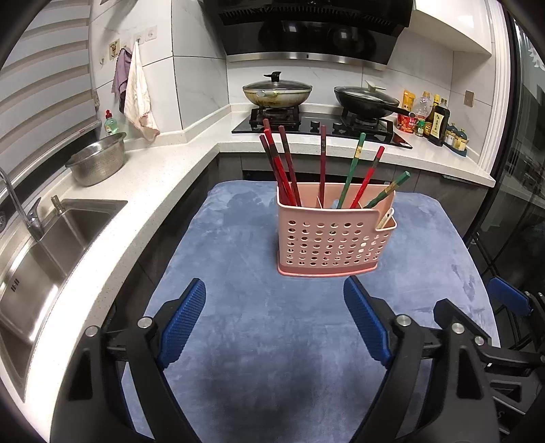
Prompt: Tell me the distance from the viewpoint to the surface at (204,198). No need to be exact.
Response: Around 669 mm

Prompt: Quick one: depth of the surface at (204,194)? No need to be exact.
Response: Around 661 mm

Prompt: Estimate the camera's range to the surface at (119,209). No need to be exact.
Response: Around 406 mm

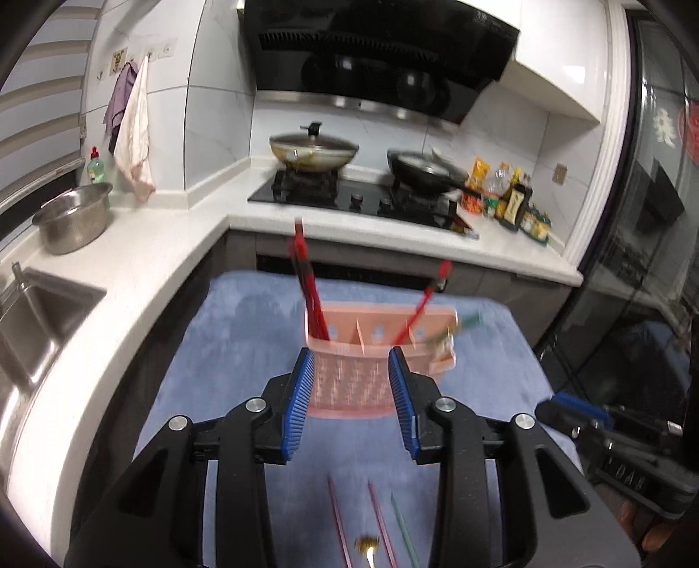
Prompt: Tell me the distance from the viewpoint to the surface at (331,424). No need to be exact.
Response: Around 326 mm

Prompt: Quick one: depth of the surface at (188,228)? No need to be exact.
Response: Around 562 mm

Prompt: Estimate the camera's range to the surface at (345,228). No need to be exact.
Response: Around 701 mm

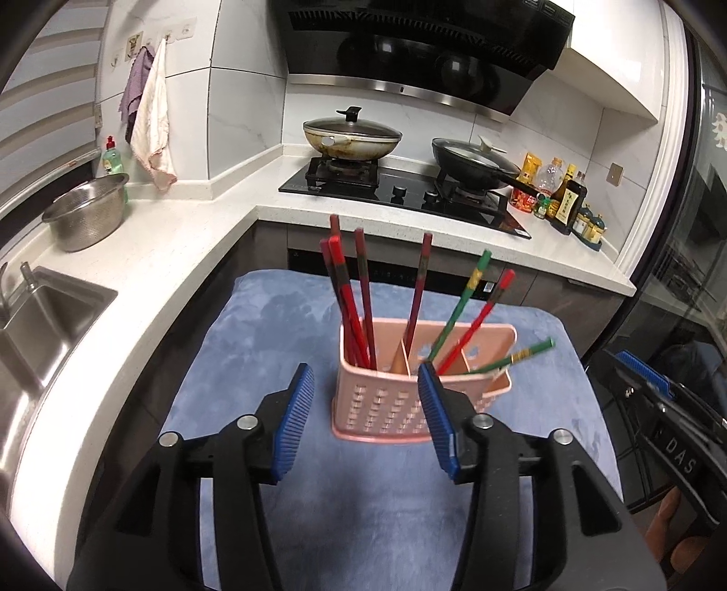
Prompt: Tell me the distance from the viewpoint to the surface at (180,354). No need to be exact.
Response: Around 403 mm

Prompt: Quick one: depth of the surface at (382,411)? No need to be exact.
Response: Around 255 mm

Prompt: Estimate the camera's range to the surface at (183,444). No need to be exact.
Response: Around 64 mm

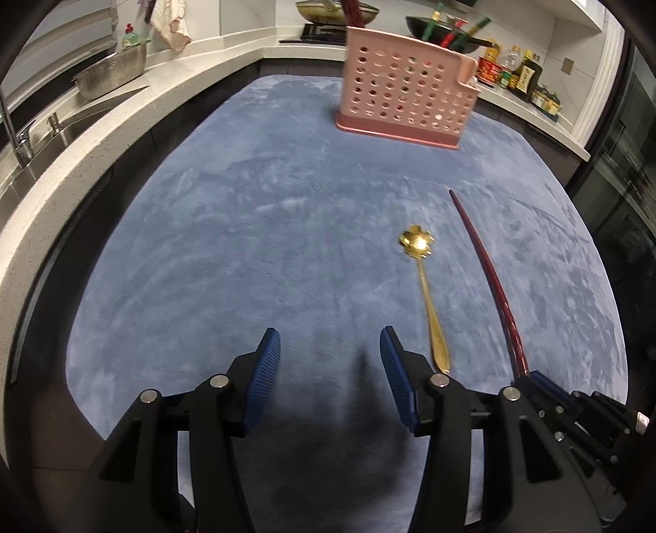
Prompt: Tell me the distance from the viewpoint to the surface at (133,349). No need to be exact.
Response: Around 137 mm

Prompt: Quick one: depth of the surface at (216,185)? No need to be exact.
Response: Around 230 mm

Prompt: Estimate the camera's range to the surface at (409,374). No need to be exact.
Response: Around 82 mm

